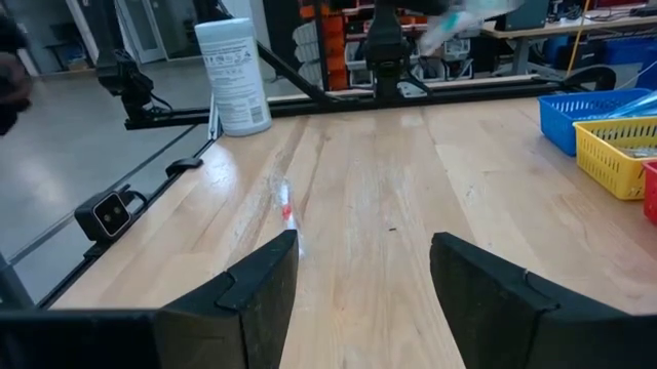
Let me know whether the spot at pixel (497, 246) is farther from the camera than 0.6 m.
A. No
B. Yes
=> A
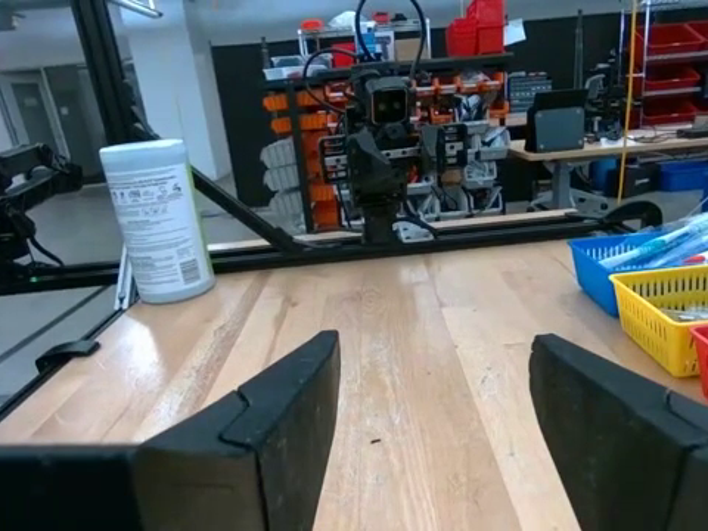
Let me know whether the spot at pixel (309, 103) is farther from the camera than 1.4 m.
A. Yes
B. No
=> A
